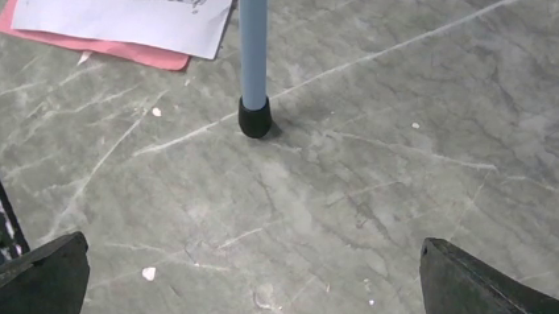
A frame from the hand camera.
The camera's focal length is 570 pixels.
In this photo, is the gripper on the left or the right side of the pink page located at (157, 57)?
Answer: Right.
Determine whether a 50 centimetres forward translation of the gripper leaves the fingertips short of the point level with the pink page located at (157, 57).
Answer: No.
